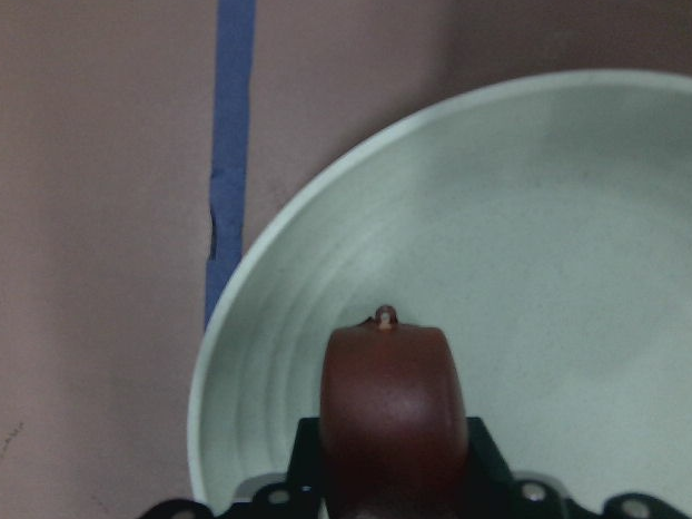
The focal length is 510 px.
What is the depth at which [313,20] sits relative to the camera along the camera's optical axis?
13.5 centimetres

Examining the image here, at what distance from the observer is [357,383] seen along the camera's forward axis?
0.398 feet

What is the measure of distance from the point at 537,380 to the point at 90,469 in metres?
0.149

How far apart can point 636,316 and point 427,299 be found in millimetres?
61

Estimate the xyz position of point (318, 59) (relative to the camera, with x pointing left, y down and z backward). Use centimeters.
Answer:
(0.7, -5.3, -13.7)

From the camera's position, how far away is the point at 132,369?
163 mm

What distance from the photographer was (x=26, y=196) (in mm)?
151

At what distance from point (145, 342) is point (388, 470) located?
0.286 ft

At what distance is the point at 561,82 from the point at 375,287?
71 millimetres

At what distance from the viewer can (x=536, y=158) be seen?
13.2 cm

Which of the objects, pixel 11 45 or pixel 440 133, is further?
pixel 11 45

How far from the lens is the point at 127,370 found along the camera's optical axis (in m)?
0.163

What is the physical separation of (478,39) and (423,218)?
0.159 feet

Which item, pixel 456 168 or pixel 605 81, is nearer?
pixel 605 81

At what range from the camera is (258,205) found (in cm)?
14.7

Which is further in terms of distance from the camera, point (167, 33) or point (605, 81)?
point (167, 33)

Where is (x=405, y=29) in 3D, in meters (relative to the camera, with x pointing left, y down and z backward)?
(-0.015, -0.060, -0.134)

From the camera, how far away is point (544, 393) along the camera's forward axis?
15.5 centimetres

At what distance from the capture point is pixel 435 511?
117 millimetres

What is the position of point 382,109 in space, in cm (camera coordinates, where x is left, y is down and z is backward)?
(-1.0, -4.0, -13.9)

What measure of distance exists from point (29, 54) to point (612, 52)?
15.6cm
